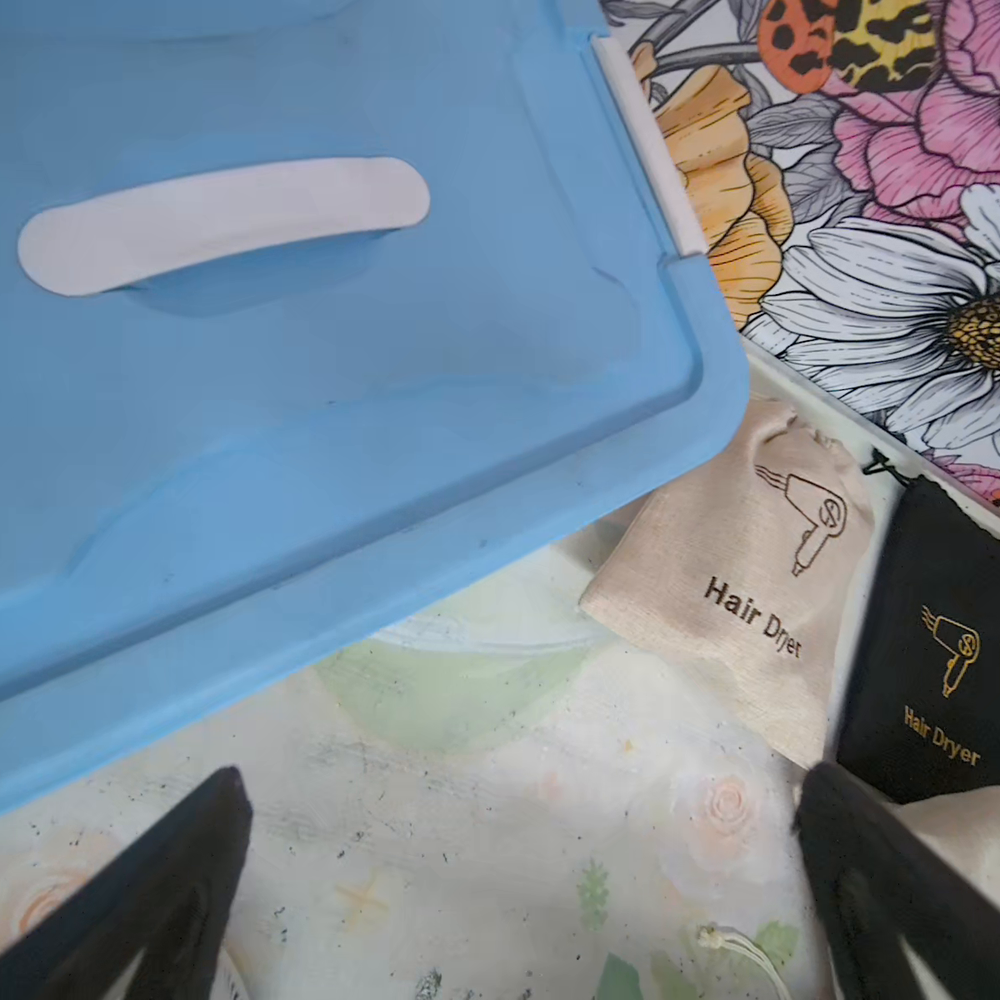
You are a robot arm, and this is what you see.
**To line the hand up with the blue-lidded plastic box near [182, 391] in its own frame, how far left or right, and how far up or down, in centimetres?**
9.7 to the left; 3.9 up

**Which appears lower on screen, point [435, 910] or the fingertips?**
point [435, 910]

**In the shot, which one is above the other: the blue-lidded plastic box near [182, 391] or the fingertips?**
the blue-lidded plastic box near [182, 391]

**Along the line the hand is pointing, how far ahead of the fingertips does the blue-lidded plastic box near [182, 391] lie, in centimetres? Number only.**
8.8

